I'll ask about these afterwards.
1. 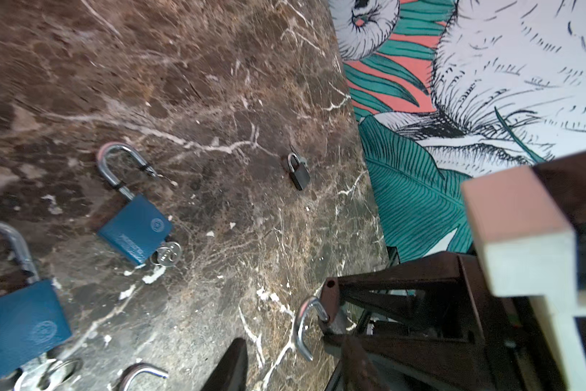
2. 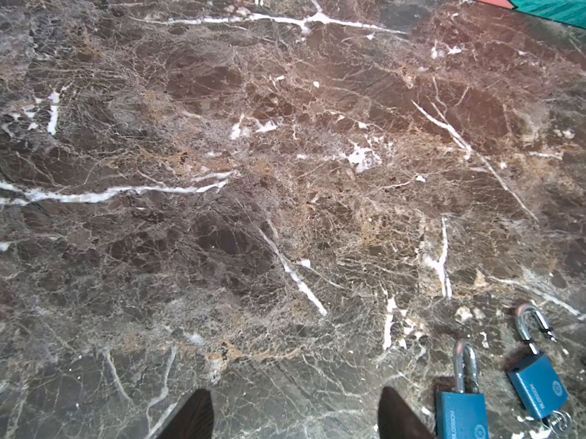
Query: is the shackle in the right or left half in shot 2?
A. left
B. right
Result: B
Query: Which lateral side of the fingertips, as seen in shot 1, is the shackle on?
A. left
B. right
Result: A
